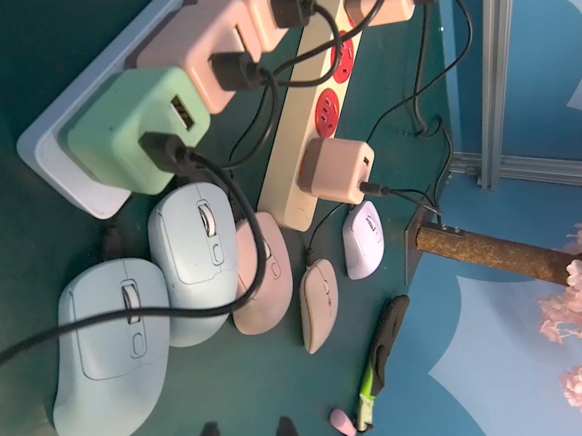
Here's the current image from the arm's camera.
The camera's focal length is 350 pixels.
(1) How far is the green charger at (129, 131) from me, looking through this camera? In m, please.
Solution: 0.111m, roughly.
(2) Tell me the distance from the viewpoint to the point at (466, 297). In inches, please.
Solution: 31.0in from the camera.
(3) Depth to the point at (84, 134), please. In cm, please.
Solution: 11.6cm or so.
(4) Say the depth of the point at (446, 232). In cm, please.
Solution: 69.7cm or so.
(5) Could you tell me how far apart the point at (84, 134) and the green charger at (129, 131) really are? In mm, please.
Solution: They're about 20mm apart.
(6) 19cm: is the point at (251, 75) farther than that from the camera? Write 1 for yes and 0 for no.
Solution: 0
